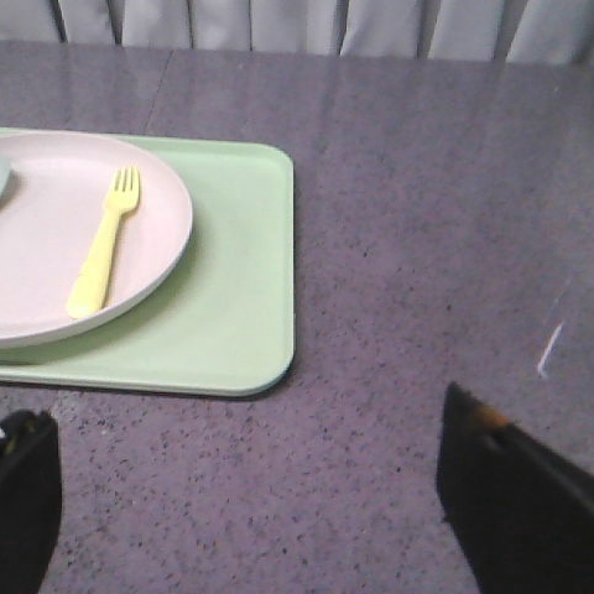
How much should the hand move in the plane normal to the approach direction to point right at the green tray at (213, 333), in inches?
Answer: 0.7 inches left, 3.5 inches down
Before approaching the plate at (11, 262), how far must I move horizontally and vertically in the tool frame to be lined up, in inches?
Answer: 6.1 inches left, 2.5 inches down
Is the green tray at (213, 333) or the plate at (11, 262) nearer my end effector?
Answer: the green tray
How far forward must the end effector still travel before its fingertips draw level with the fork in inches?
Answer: 10.4 inches
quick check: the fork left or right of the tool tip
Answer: left
